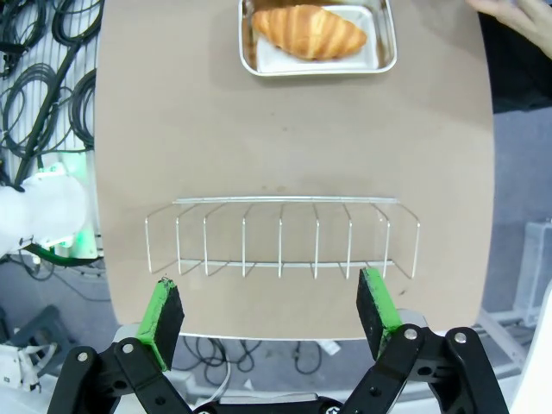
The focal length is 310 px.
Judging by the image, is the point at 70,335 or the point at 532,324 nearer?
the point at 532,324

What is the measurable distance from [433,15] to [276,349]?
57.30 inches

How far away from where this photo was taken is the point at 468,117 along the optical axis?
372mm

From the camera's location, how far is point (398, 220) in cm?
40.2

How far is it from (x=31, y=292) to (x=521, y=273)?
283.6cm

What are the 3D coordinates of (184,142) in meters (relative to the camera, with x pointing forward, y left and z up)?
(0.410, 0.125, 0.097)

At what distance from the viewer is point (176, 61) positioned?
1.292ft

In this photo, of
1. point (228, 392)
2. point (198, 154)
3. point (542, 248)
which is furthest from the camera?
point (228, 392)

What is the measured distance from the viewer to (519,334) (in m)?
1.313

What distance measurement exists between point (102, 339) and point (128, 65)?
1620 millimetres

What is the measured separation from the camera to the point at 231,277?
43.2cm

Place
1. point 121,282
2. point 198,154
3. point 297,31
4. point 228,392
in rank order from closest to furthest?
point 297,31 < point 198,154 < point 121,282 < point 228,392

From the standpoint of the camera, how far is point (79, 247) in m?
0.595

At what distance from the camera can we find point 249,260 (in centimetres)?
42.6

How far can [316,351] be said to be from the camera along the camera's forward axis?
1419mm

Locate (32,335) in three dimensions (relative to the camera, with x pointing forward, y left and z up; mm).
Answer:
(1307, 1392, -693)

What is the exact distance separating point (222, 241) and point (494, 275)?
1.477m

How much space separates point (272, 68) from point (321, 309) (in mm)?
337

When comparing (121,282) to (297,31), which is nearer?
(297,31)

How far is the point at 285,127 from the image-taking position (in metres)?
0.396

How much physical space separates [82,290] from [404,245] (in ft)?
5.446

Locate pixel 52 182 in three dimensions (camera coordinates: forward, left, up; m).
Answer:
(0.500, 0.435, 0.061)

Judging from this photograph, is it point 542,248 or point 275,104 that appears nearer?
point 275,104
